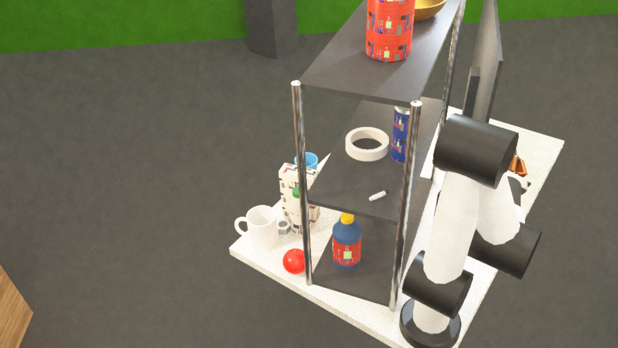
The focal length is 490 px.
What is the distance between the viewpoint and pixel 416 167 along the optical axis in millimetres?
1065

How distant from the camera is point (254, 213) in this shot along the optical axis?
126.4 cm

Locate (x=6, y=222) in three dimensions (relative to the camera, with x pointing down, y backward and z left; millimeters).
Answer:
(251, -2543, 1563)

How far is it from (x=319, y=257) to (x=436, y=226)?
0.423m

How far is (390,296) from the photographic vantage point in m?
1.091

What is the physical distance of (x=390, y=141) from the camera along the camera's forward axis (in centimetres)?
114.1

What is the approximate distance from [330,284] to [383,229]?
0.225m

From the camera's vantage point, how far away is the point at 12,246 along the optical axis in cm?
241.5

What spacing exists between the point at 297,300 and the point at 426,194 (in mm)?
943

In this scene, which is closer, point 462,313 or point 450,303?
point 450,303

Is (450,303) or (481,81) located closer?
(450,303)

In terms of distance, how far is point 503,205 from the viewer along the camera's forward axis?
83.5cm

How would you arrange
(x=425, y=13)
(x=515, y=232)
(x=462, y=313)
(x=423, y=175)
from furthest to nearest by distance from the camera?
(x=423, y=175)
(x=462, y=313)
(x=425, y=13)
(x=515, y=232)

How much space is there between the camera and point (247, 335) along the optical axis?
78.08 inches

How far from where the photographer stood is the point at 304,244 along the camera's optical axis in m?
1.084

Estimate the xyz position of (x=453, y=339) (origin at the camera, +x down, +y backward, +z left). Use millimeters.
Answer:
(342, -1019, -299)

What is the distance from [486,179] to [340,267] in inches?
20.07
